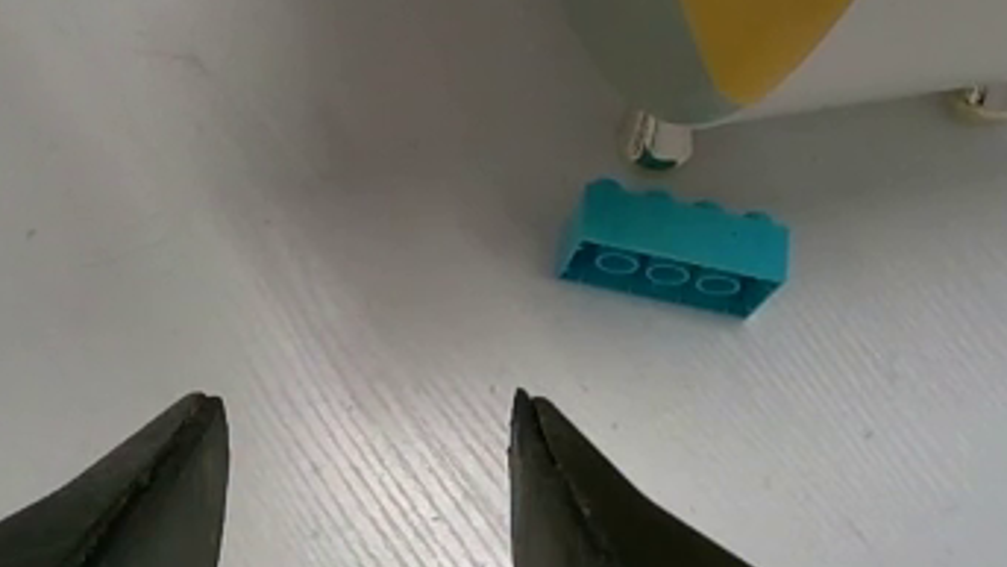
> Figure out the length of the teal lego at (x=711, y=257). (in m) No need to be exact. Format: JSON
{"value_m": 0.06}
